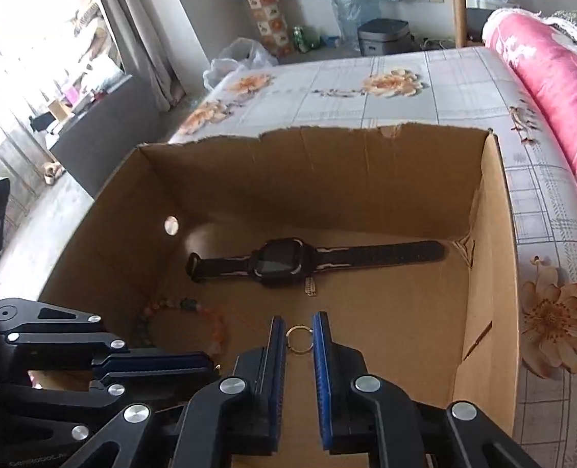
* **distance between the spot at (181,59) and the spot at (423,420) (centimeters):** 197.4
* **camera-to-spot at (113,46) distance (centimeters):** 138.4
* **camera-to-spot at (181,59) distance (centimeters):** 157.3
* **camera-to-spot at (127,220) distance (centimeters):** 26.8
* **the spot at (376,166) z distance from camera (centimeters):** 20.9
